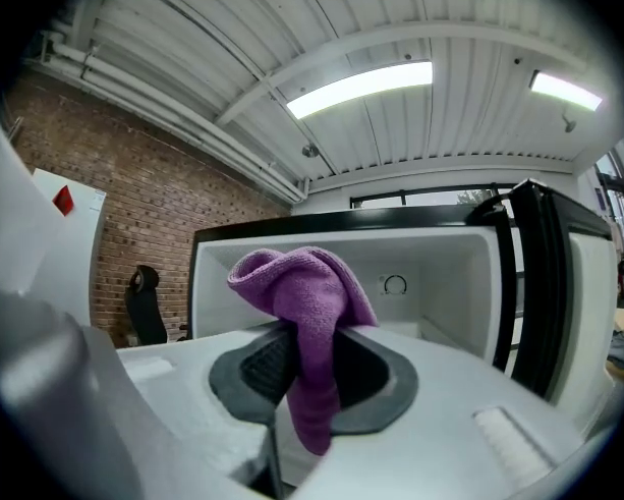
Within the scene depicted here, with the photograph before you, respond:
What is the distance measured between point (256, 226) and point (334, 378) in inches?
6.10

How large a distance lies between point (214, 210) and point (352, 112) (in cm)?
187.6

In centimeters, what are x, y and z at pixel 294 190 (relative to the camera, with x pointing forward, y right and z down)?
(229.5, -27.2, -91.9)

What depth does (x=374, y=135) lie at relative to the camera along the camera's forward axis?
5.090 ft

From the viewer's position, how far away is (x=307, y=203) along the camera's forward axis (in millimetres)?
2804

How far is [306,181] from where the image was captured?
8.426ft

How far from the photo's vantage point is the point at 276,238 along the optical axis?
0.476 ft

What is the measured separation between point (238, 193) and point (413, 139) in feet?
7.81

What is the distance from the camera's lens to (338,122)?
1426mm

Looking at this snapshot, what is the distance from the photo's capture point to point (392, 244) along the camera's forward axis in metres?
0.13

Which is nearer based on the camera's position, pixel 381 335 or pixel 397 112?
pixel 381 335

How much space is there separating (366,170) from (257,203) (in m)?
1.77

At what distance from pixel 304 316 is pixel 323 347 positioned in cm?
2.4

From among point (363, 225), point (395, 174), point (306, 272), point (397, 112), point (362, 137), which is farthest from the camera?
point (395, 174)

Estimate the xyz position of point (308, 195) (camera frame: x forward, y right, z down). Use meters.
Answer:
(2.808, -0.060, -1.040)

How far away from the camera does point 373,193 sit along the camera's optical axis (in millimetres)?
2392

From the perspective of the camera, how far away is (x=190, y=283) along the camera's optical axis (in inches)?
8.23

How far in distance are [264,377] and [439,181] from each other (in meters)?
2.87

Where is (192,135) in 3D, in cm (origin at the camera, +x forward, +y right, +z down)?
(113.6, -123.9, -116.6)

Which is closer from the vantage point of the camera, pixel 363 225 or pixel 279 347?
pixel 279 347

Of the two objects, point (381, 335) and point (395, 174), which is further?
point (395, 174)

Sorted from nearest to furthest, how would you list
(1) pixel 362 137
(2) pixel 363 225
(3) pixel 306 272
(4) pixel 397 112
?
(3) pixel 306 272 → (2) pixel 363 225 → (4) pixel 397 112 → (1) pixel 362 137

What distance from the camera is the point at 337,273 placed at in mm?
97
